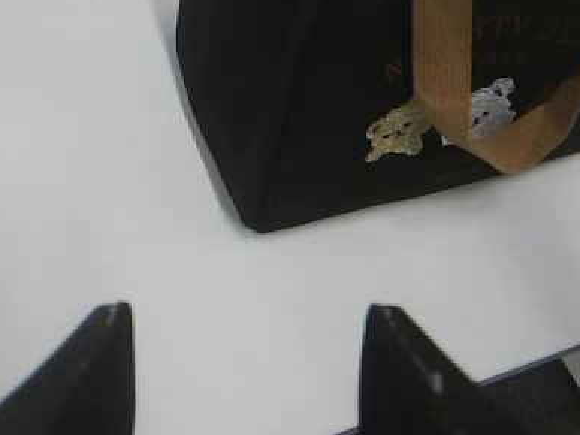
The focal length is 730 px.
1. Check which of the black bag located at <323, 50> and the surface at <33, 172> is farther from the camera.
the surface at <33, 172>
2. checking depth order, the surface at <477, 401> or the surface at <343, 242> nearer the camera?
the surface at <477, 401>
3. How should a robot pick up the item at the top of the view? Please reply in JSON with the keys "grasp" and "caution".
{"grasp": "close the fingers around the tan strap and lift slowly", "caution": "avoid scraping the shiny decorations, and expect the soft fabric to sag"}
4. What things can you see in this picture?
I can see a black fabric item that looks like a bag, with a tan strap and gold and silver bear-shaped decorations, on a white surface, plus two dark gripper fingers.
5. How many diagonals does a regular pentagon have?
A regular pentagon has five diagonals.
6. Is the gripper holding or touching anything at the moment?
No, the gripper's two dark fingers look open, with only the bare white surface between them.
